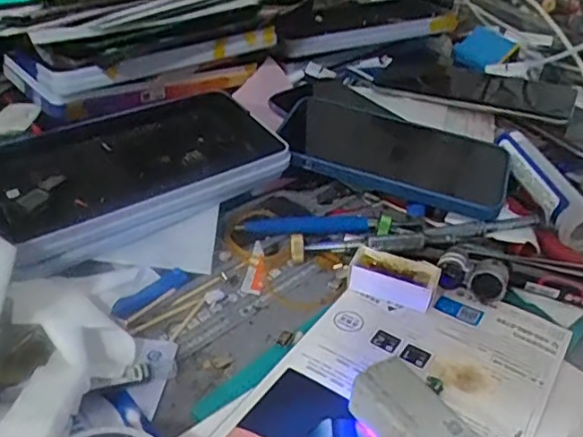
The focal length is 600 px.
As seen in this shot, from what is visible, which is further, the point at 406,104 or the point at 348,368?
the point at 406,104

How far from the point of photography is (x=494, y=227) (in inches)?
15.51

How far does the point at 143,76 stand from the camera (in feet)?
1.365

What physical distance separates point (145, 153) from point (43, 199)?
0.072 metres

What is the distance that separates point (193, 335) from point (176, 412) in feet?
0.165

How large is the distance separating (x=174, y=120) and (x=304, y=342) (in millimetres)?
192

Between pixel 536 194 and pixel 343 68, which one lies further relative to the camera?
pixel 343 68

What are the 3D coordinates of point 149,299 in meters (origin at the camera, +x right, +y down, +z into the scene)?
(-0.078, 0.044, 0.325)

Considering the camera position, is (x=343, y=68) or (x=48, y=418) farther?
(x=343, y=68)

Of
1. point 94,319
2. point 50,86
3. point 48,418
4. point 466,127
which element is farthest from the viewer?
point 466,127

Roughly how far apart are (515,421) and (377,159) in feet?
0.979

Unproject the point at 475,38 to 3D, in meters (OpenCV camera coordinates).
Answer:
(0.212, -0.208, 0.696)

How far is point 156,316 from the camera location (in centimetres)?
32.5

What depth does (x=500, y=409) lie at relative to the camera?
0.915ft

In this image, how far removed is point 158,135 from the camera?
1.310 ft

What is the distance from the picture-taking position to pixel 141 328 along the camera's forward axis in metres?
0.313

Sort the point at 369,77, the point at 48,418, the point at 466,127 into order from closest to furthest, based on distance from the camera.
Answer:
1. the point at 48,418
2. the point at 466,127
3. the point at 369,77

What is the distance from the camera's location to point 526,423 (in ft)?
0.897

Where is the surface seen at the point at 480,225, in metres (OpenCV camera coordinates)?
(0.123, 0.004, 0.392)

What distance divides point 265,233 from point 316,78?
199 mm

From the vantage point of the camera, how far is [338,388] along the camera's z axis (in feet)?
0.922

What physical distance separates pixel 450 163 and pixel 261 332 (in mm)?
238

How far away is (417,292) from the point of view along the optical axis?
322 mm
